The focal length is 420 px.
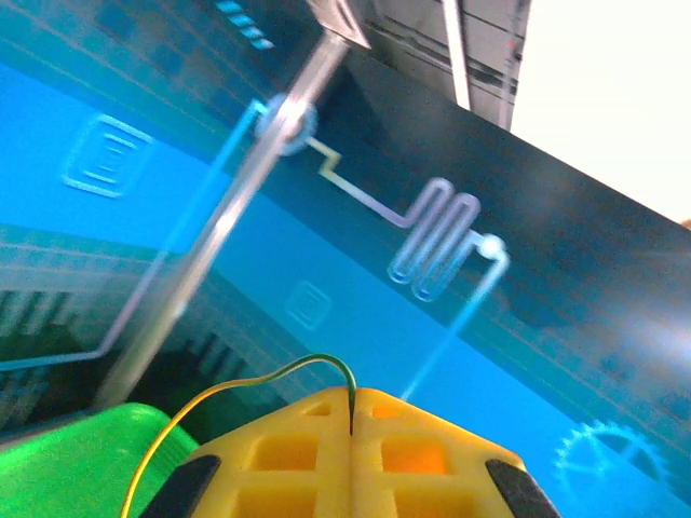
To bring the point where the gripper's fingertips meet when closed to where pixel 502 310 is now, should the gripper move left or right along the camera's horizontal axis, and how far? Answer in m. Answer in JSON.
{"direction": "right", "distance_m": 0.260}

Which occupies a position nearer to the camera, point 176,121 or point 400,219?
point 176,121

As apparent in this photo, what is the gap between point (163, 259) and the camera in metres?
0.827

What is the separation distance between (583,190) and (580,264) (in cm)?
12.0

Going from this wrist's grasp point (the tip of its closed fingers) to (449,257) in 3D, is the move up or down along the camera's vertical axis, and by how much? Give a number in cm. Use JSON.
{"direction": "up", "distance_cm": 3.6}

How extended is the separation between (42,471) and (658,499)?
0.937 metres

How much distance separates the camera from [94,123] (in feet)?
1.849

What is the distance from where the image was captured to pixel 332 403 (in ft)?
0.270

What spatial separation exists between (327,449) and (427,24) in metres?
3.684

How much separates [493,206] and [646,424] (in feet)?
1.312

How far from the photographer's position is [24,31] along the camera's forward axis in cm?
44.8

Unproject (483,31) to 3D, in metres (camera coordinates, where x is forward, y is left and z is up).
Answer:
(2.678, -0.886, 1.458)

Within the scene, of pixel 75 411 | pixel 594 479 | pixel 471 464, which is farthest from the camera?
pixel 75 411

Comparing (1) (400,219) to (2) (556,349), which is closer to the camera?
(2) (556,349)

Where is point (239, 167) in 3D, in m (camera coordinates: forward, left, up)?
(0.846, 0.214, 0.183)

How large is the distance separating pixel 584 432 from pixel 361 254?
461 mm

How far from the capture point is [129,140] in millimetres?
620

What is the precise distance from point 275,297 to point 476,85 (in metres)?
3.041

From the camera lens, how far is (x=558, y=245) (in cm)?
67.5

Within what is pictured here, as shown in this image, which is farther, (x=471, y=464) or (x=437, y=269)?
(x=437, y=269)

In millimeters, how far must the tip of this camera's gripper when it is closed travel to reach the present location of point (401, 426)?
22

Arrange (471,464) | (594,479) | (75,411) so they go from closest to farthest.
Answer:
1. (471,464)
2. (594,479)
3. (75,411)

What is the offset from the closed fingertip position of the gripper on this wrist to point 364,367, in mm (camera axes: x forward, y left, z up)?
(672, -33, -164)

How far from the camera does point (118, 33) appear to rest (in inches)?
20.49

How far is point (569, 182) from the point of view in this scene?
67.7 cm

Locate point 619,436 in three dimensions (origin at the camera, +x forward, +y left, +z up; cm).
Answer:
(63.0, -41.5, -27.0)

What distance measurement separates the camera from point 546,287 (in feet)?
2.220
